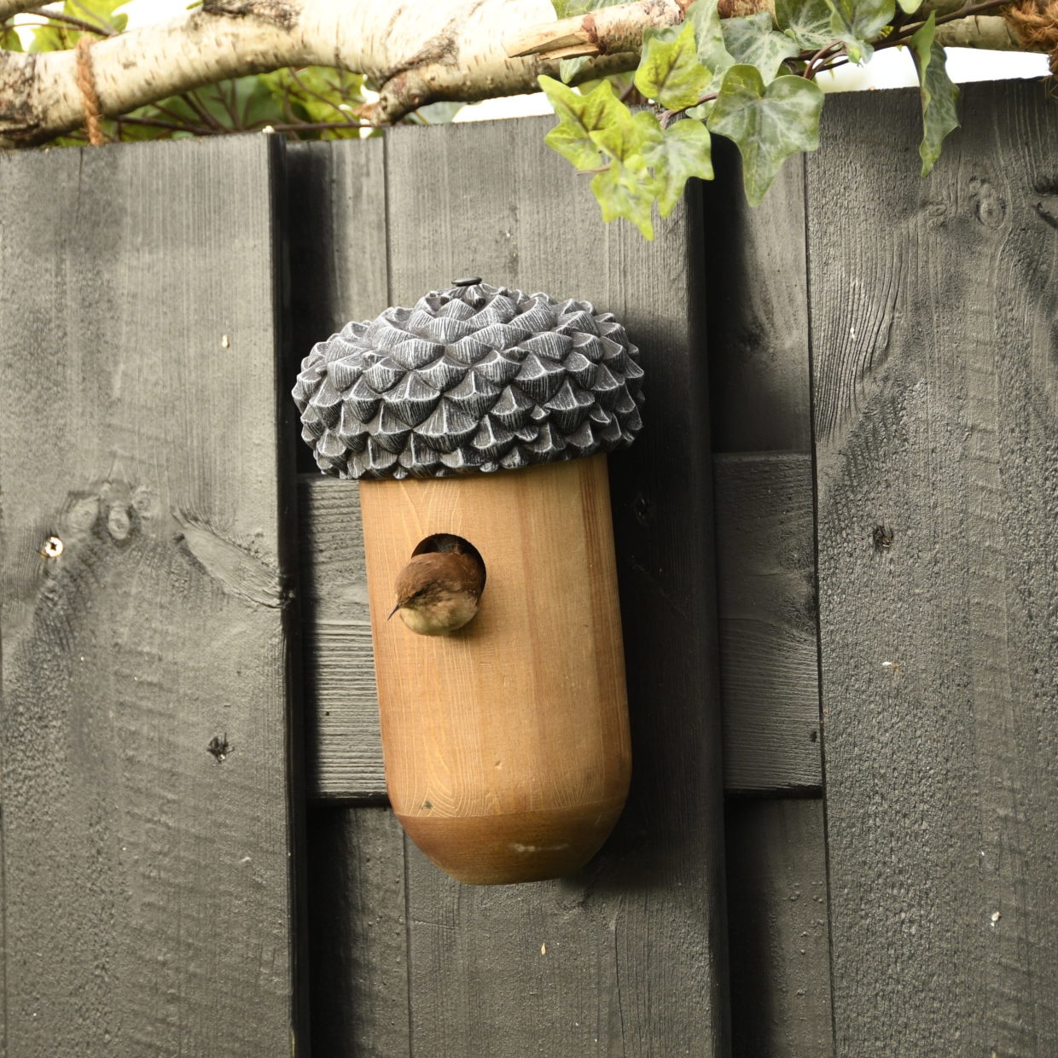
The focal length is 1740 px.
Measure the straight-line distance from the acorn-shaped birdhouse at (489,563) to the surface at (619,369). Report lengths in cm.
Approximately 10.0 centimeters.

Is the gray acorn cap at (471,385) less than 29 centimeters from the camera? Write 1 for yes and 0 for no.
0

closest to cam between the acorn-shaped birdhouse at (489,563) and the rope at (89,92)?
The acorn-shaped birdhouse.

Tell me the distance between the surface at (716,52) and the small brown bird at (439,590). Report lengths in cm.
Approximately 24.8 centimeters.

Could you estimate how far the green leaf at (934,93) is from the camera? Report lengths in cm.
Approximately 72.8 centimeters.

The surface at (619,369) is how far from the camera? Report lengths in cm.
Approximately 73.9 centimeters.

